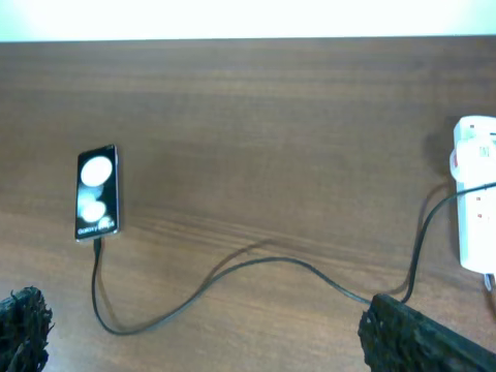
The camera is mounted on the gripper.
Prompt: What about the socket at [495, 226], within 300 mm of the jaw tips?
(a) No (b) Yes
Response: (a)

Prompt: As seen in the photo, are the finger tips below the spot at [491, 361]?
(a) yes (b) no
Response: (b)

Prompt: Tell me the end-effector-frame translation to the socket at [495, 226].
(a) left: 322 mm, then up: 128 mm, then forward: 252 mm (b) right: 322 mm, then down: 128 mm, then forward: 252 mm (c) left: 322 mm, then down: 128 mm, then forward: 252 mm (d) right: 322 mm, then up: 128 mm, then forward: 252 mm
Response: (b)

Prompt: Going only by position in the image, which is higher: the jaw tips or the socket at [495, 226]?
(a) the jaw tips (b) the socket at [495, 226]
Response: (b)

